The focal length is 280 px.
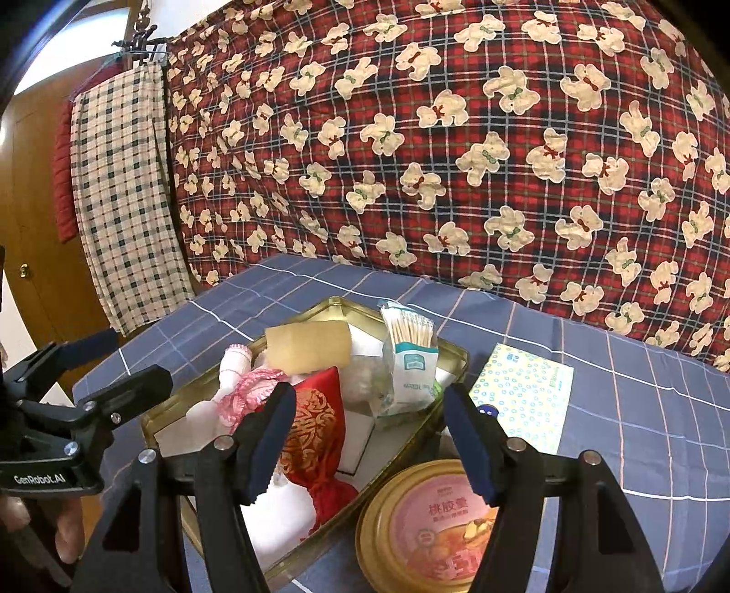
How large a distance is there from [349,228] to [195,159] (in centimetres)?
59.6

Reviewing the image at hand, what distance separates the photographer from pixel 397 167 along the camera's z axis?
1.276 feet

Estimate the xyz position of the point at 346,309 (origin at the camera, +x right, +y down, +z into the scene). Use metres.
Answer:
(-0.028, -0.005, 0.363)

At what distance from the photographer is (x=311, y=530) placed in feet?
0.493

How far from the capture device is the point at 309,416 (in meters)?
0.187

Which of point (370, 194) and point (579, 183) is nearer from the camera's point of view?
point (579, 183)

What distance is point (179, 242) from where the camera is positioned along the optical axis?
2.633 feet

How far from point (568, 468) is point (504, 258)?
0.386m

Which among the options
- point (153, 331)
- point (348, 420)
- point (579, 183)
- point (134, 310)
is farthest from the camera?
point (134, 310)

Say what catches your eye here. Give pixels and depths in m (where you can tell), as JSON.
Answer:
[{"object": "checked cloth", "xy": [123, 191]}, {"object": "dotted tissue pack", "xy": [524, 397], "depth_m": 0.202}, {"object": "gold metal tray", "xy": [450, 360], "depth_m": 0.280}, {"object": "tan sponge", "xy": [307, 344], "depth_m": 0.231}, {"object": "round pink-lidded tin", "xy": [433, 525], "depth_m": 0.129}]

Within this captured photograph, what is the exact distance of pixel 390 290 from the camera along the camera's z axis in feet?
1.544

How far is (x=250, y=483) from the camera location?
0.202ft

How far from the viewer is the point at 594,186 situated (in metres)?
0.257

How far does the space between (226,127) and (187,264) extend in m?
0.538

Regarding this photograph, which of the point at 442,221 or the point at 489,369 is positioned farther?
the point at 442,221

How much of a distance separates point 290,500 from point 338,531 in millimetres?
54

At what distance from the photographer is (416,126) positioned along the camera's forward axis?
13.15 inches

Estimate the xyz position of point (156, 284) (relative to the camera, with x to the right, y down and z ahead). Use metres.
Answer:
(-0.771, -0.107, 0.806)
